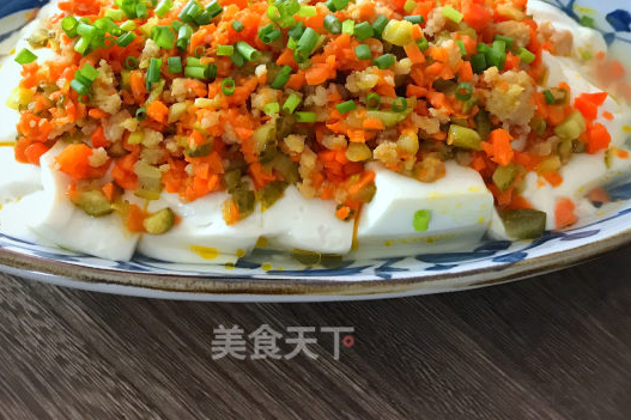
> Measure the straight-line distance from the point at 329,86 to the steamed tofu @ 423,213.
About 4.8 centimetres.
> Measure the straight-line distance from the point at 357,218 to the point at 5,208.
About 10.7 centimetres.
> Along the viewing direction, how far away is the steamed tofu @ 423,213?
About 33.3 centimetres.
